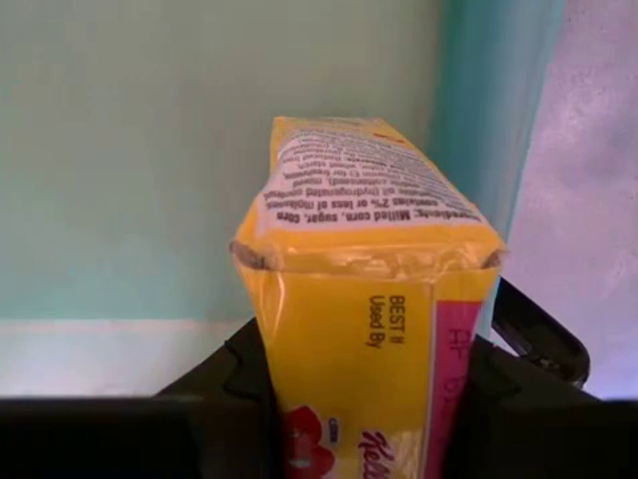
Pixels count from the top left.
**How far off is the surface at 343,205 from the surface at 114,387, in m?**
0.199

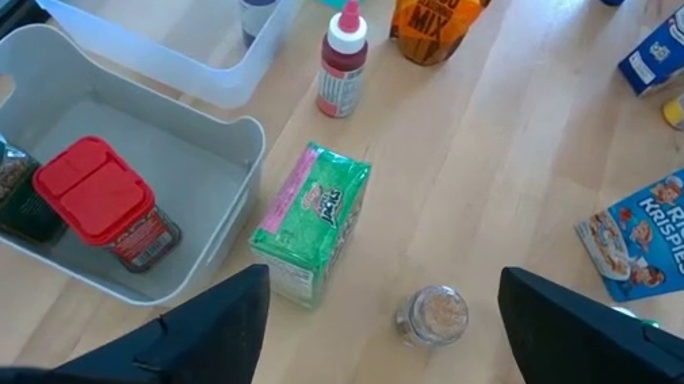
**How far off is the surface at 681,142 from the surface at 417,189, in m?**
0.279

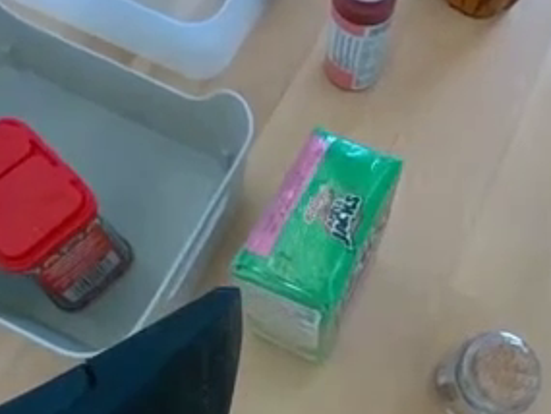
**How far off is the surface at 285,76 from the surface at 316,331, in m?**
0.203

